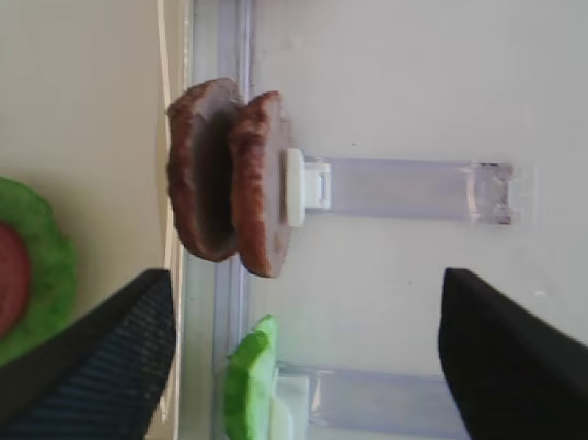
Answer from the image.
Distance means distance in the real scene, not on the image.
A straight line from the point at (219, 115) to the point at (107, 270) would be 0.141 meters long.
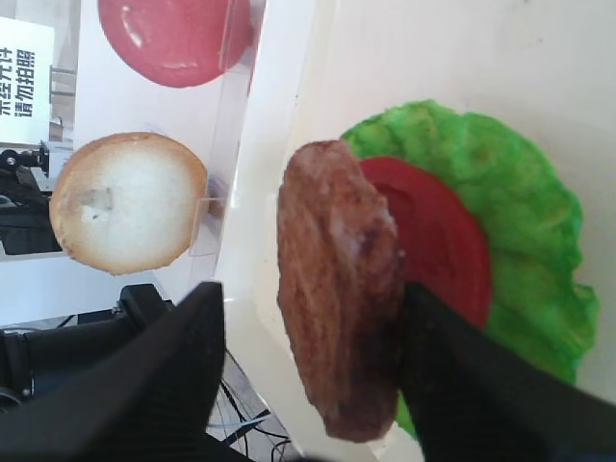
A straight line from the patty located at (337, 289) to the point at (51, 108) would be 3.036 meters long.
